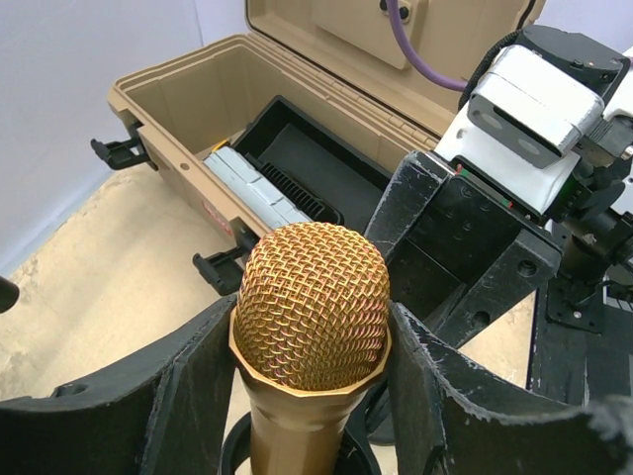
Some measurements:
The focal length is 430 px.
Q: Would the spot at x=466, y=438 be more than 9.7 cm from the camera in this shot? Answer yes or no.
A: No
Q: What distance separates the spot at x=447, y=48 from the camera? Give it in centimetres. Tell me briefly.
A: The spot at x=447, y=48 has a depth from the camera of 47.6 cm.
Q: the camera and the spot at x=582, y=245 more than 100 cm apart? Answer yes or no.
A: No
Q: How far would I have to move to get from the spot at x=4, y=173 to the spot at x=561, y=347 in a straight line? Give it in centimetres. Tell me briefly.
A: Measured in 3D, the distance from the spot at x=4, y=173 to the spot at x=561, y=347 is 77.8 cm.
